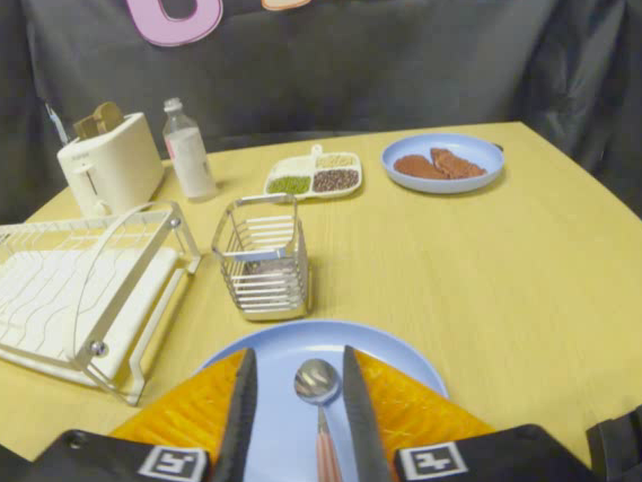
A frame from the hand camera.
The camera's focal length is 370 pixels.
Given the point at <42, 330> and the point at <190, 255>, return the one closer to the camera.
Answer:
The point at <42, 330> is nearer.
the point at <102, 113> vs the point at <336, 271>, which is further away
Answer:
The point at <102, 113> is deeper.
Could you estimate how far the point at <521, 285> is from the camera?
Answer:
Looks like 36.0 centimeters.
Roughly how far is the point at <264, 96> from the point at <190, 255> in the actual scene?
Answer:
Estimated: 56.0 centimeters.
